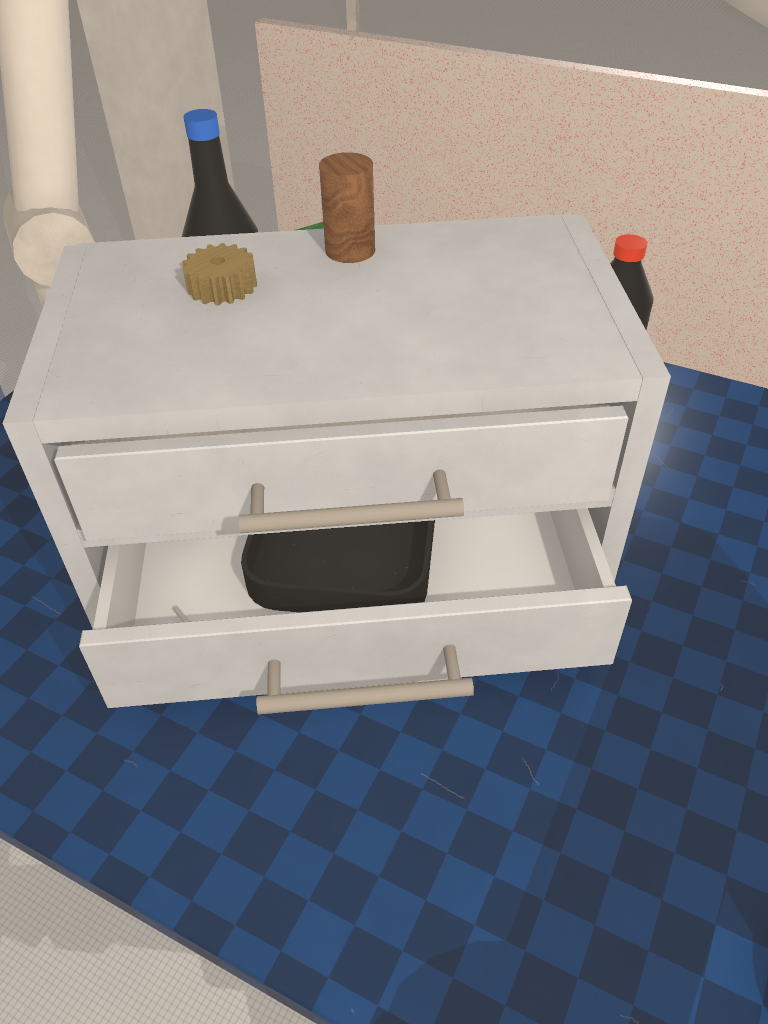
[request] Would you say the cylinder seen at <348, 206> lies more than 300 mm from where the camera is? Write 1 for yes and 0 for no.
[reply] 1
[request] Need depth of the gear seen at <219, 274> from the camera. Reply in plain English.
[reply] The gear seen at <219, 274> is at a depth of 559 mm.
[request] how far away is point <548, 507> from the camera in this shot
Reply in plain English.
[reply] From where the picture was taken, point <548, 507> is about 577 mm away.
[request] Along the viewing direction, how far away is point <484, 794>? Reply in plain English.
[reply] Measured from the camera, point <484, 794> is 630 mm away.
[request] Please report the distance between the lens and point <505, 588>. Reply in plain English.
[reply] Relative to the camera, point <505, 588> sits at a depth of 625 mm.
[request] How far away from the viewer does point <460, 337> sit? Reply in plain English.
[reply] Point <460, 337> is at a depth of 537 mm.
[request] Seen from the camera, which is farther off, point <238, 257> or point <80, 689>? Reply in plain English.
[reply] Between point <238, 257> and point <80, 689>, the more distant from the lens is point <80, 689>.
